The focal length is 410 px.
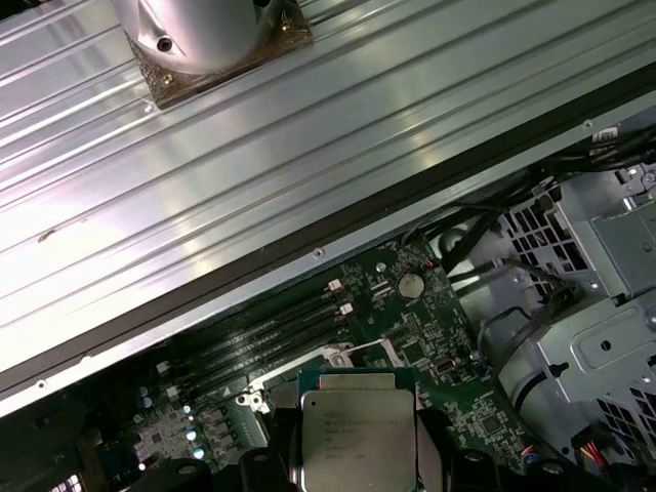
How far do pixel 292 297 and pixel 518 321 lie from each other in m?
0.187

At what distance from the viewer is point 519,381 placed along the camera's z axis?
32.6cm

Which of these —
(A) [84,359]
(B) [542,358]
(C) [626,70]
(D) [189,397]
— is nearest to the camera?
(A) [84,359]

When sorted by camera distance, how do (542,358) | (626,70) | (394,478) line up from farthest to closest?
(626,70)
(542,358)
(394,478)

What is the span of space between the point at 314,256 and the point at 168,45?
285 millimetres

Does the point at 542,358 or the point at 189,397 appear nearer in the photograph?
the point at 542,358

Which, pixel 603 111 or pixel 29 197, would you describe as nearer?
pixel 603 111

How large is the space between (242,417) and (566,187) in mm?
285

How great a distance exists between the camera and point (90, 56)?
0.394 m

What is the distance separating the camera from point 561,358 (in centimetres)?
23.8

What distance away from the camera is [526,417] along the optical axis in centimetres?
32.4

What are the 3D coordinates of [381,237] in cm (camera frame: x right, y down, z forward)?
(2.6, -0.7, 19.4)

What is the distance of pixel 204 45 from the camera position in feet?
1.129

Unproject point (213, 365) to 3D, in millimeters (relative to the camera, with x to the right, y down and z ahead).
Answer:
(-91, 91, 322)

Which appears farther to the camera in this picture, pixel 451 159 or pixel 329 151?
pixel 329 151

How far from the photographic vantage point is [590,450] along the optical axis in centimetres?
27.2

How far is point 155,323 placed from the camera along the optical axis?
0.594 ft

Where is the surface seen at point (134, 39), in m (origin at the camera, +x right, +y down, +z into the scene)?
(-0.171, -0.188, 0.356)

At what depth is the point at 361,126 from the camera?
1.227ft

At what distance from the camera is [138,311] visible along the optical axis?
7.15 inches

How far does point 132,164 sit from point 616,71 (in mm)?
458

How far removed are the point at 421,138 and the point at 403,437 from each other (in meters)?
0.291

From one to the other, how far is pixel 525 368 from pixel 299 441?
253 millimetres
